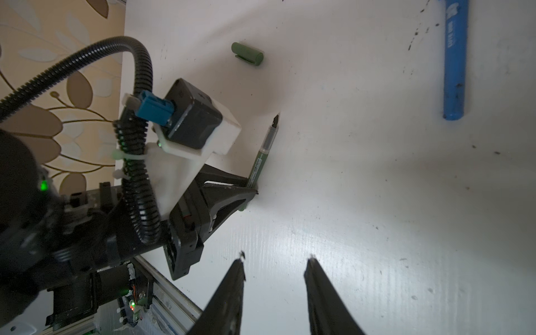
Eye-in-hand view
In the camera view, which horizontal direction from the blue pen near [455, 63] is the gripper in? left
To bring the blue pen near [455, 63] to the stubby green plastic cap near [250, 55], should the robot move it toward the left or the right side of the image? left
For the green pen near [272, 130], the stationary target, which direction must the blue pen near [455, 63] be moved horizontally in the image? left
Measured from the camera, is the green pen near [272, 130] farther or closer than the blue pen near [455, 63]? farther
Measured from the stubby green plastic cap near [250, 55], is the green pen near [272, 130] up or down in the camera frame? down
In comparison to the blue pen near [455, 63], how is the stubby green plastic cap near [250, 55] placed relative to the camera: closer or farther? farther
